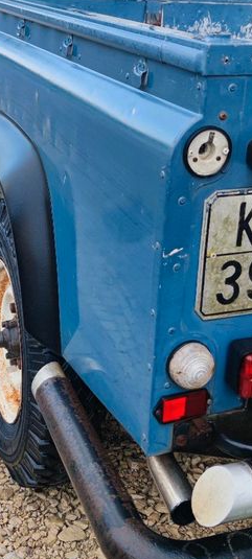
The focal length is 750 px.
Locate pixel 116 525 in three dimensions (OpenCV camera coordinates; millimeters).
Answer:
(-21, 526, 1669)

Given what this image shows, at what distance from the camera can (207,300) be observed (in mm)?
1583

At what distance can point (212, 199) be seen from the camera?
1.50 m

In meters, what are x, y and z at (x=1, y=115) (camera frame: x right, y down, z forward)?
(-0.43, -0.56, 2.51)

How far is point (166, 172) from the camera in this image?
4.70 ft

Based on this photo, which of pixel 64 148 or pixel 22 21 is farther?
pixel 22 21

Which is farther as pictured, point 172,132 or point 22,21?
point 22,21

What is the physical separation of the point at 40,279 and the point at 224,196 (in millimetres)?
766

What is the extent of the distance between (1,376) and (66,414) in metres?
0.94

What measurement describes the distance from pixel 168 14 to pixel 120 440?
1.92 meters

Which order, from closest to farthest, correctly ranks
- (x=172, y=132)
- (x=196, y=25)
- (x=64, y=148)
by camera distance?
(x=172, y=132) → (x=64, y=148) → (x=196, y=25)

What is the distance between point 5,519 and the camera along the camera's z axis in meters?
2.62

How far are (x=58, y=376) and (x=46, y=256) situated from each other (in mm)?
339

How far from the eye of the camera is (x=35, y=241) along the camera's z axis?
2.10 meters

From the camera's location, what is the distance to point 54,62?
6.80 ft

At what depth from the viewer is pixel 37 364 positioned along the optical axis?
2319 millimetres

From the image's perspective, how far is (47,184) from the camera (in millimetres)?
2109

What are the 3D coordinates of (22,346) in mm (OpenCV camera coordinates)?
(-327, 209, 2371)

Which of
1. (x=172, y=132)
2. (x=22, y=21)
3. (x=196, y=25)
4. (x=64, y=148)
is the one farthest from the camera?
(x=196, y=25)

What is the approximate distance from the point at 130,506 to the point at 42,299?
0.64 m

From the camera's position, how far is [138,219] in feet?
5.11

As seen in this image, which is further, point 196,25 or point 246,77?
point 196,25

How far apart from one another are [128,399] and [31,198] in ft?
2.29
